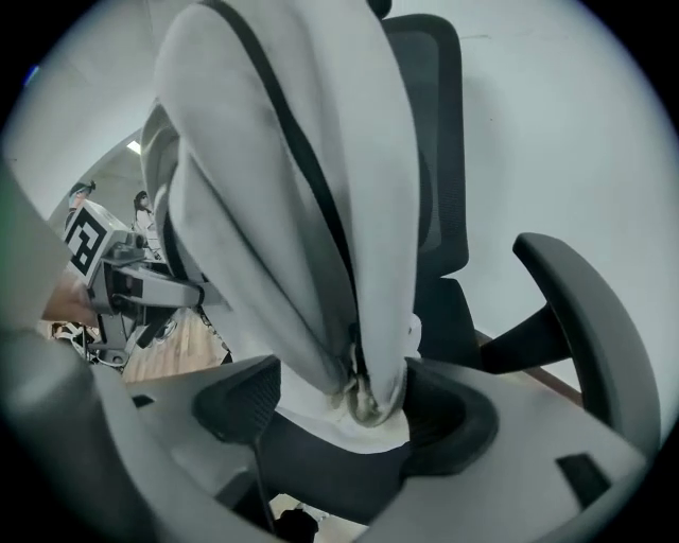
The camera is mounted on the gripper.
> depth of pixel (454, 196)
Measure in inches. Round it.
8in
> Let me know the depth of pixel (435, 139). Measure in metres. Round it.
0.19m
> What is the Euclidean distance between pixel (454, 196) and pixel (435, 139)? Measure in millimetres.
97mm
